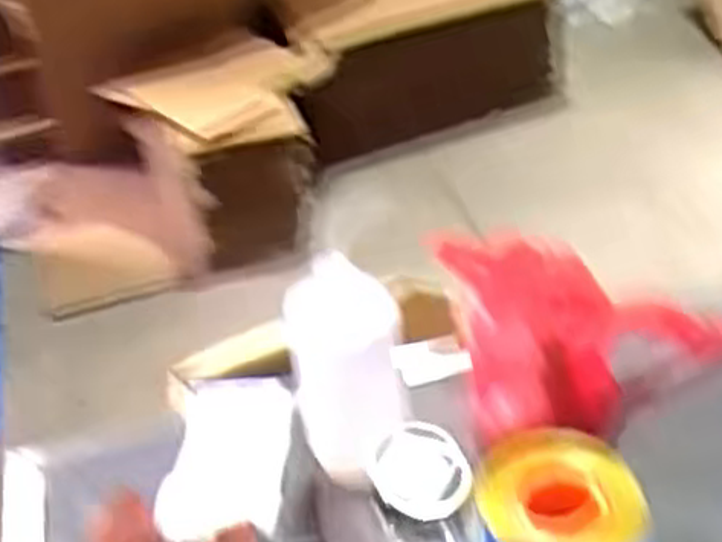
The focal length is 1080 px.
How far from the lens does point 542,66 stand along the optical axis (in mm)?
2038

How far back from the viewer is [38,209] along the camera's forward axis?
205.7 cm

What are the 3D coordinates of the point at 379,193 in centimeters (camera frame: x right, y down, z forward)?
(3.6, -15.6, 215.4)

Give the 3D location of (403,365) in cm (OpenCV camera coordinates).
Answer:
(4.3, 9.4, 109.8)

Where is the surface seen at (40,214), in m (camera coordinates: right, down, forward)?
(-0.614, -0.108, 2.056)

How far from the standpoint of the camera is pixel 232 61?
1.916 meters

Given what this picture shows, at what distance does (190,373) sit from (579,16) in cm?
154.6

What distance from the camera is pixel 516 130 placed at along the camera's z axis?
2.149 meters

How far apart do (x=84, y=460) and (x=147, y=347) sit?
794mm

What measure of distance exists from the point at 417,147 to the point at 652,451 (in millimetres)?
1214

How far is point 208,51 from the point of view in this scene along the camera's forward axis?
192.6cm

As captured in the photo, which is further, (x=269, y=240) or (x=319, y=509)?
(x=269, y=240)

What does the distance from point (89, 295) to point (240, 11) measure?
1.832 ft

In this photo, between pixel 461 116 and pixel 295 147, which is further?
pixel 461 116

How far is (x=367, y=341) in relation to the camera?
962mm

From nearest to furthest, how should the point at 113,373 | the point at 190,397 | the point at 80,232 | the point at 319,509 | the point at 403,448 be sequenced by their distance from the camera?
1. the point at 403,448
2. the point at 319,509
3. the point at 190,397
4. the point at 113,373
5. the point at 80,232

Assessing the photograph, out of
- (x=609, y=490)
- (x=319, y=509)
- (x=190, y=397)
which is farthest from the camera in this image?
(x=190, y=397)

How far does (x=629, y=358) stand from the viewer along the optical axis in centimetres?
99.5

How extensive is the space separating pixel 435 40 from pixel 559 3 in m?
0.554

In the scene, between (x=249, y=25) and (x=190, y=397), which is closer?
(x=190, y=397)

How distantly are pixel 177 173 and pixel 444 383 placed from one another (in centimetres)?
89.1

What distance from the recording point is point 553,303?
944 millimetres

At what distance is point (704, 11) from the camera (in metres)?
2.216
